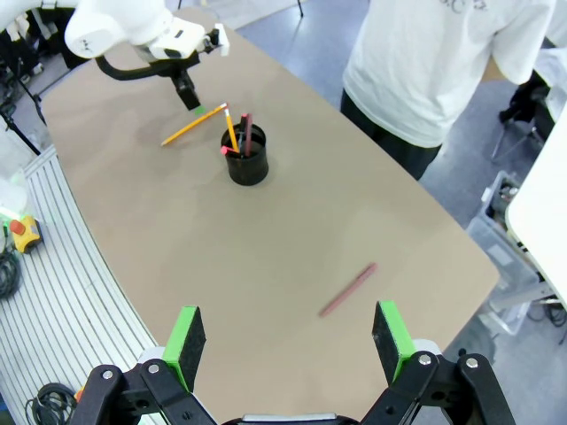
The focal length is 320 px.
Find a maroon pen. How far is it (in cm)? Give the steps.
Position in the image: (347, 289)
Edge pixels: (321, 316), (376, 264)
Size in the image = √((376 − 321)² + (316 − 264)²) = 76 px
Physical size ≈ 13.9 cm
Depth = focal length × physical size ÷ size in the image = 320 × 13.9 ÷ 76 = 58.5 cm
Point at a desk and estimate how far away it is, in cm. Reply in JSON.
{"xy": [266, 229], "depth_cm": 60.7}
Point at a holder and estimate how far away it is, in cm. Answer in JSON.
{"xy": [248, 164], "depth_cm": 57.1}
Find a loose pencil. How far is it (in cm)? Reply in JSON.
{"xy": [193, 124], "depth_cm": 69.4}
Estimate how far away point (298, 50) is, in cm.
210.4
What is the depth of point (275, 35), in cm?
217.0
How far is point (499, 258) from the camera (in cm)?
145.4
